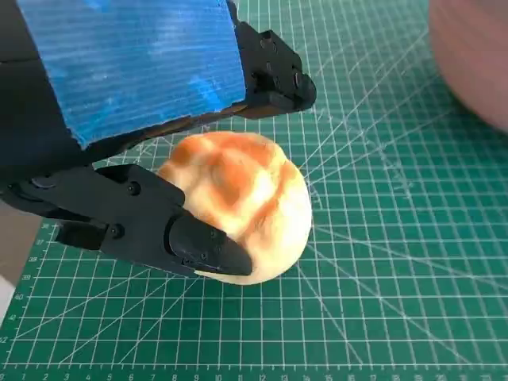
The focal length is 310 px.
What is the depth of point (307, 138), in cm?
19.8
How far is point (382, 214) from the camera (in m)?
0.170
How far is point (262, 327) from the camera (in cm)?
14.2
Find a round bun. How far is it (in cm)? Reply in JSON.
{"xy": [242, 203], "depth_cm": 12.5}
